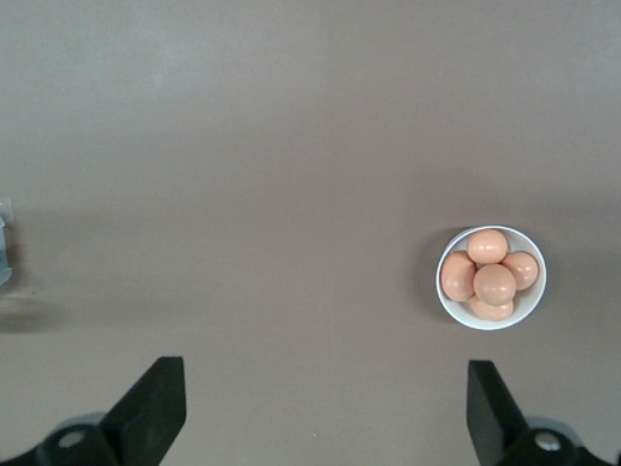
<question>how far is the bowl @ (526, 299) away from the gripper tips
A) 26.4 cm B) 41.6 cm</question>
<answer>B</answer>
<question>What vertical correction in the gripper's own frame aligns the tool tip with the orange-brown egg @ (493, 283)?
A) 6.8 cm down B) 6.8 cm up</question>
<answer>A</answer>
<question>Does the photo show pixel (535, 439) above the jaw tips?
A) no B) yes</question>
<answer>A</answer>
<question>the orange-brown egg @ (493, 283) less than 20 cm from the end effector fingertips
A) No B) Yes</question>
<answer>A</answer>
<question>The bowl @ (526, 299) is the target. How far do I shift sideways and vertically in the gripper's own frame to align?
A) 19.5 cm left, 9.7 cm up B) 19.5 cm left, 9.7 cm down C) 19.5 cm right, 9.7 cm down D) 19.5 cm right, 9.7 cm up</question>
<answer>C</answer>
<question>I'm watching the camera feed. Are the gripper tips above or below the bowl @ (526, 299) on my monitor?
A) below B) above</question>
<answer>A</answer>
